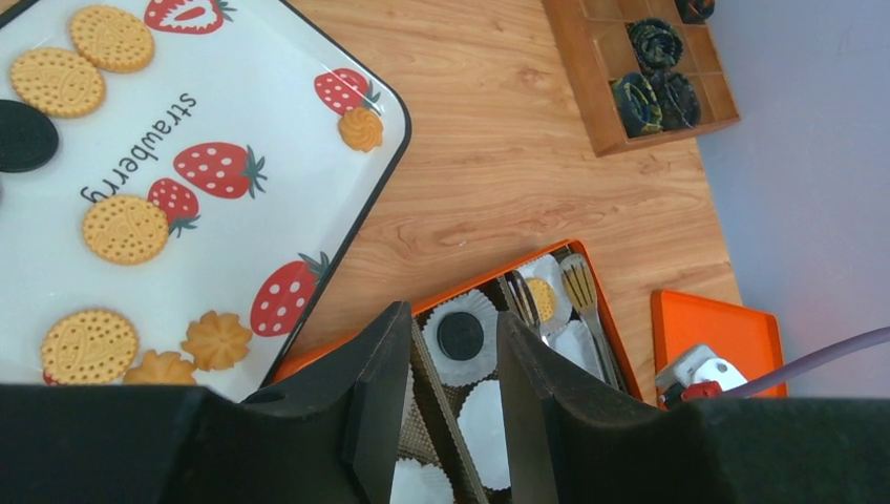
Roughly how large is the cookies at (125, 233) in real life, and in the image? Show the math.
True size ≈ 4.8 cm
Endpoints: (125, 195), (125, 265)
Apparent size = 265 − 195 = 70 px
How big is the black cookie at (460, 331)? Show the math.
True size ≈ 4.5 cm
Endpoints: (460, 311), (460, 360)
Apparent size = 360 − 311 = 49 px
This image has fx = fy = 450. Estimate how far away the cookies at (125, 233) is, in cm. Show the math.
Depth = focal length × true size / apparent size = 450 × 4.8 / 70 = 30.9 cm
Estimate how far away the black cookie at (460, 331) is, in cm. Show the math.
Depth = focal length × true size / apparent size = 450 × 4.5 / 49 = 41.3 cm
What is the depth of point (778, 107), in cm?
71.5
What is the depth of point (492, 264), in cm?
47.7
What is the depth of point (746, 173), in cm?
76.7
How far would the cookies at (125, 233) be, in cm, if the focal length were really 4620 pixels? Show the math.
Depth = focal length × true size / apparent size = 4620 × 4.8 / 70 = 316.8 cm
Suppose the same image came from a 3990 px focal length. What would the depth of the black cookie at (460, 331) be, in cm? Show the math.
Depth = focal length × true size / apparent size = 3990 × 4.5 / 49 = 366.4 cm
